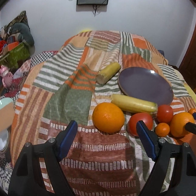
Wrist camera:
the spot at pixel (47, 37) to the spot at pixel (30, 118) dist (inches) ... 55.4
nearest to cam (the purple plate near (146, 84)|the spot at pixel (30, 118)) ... spot at pixel (30, 118)
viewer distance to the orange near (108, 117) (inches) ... 6.0
